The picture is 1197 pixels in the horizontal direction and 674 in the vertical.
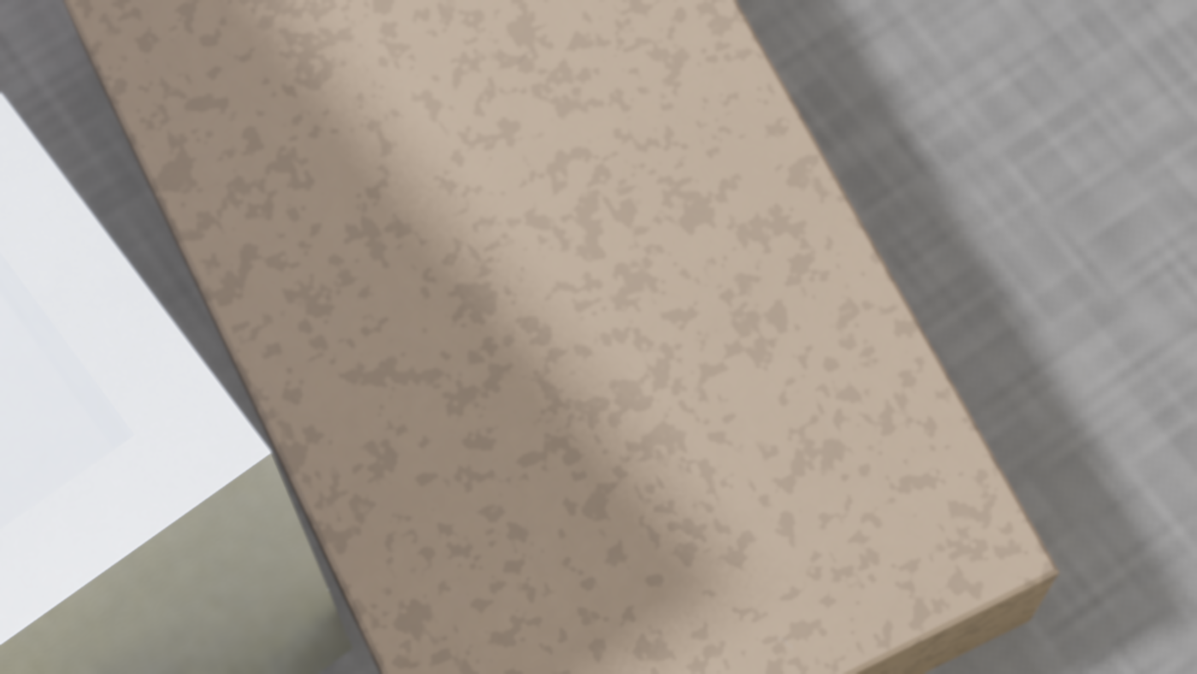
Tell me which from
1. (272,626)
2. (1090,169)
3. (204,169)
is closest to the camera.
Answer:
(272,626)

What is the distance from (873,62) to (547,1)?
71 mm

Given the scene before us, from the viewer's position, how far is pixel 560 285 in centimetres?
46.9

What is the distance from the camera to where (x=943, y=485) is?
17.96 inches

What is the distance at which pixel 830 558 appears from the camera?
452mm

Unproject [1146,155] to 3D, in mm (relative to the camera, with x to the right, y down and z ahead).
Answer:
(104, -34, 515)

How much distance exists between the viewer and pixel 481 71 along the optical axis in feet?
1.582

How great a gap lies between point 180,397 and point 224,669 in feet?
0.269

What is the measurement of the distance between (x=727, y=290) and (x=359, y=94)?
0.074 meters

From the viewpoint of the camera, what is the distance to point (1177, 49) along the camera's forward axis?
1.713ft

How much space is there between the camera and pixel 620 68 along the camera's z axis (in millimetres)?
482

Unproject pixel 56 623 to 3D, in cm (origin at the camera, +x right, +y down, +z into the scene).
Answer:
(-7.4, 3.9, 37.1)

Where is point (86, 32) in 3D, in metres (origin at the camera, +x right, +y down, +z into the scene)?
(-0.091, -0.054, 0.485)

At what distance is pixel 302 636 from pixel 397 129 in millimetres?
90

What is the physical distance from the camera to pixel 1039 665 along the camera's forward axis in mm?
483

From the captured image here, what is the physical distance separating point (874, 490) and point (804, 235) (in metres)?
0.047

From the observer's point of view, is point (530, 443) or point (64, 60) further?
point (64, 60)

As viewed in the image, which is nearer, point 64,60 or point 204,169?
point 204,169

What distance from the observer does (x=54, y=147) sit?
517 millimetres

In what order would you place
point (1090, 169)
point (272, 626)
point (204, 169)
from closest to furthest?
1. point (272, 626)
2. point (204, 169)
3. point (1090, 169)

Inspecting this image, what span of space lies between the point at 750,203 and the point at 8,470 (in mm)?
143

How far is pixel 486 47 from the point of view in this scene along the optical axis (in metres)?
0.484
